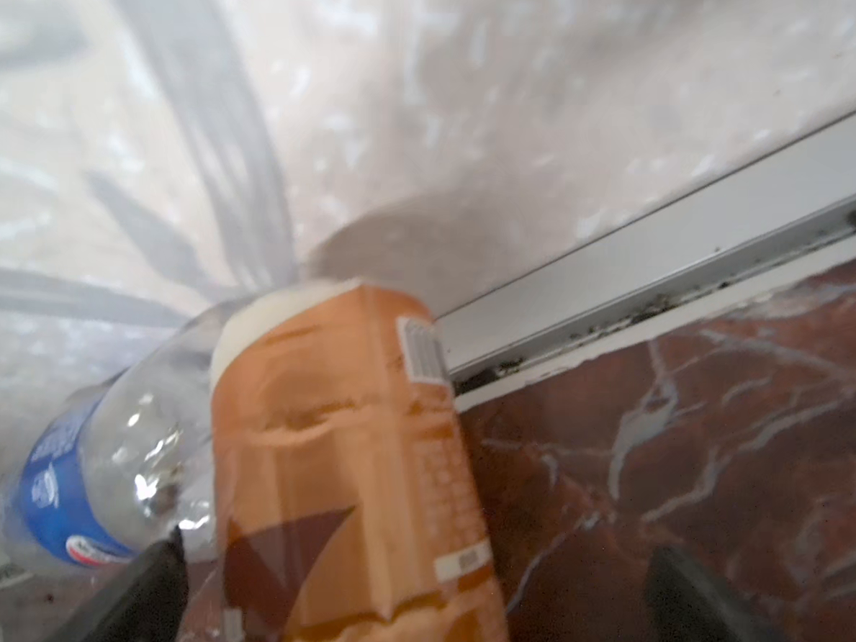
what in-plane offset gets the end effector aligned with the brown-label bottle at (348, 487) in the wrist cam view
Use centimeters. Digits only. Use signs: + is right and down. -0.9, -2.2
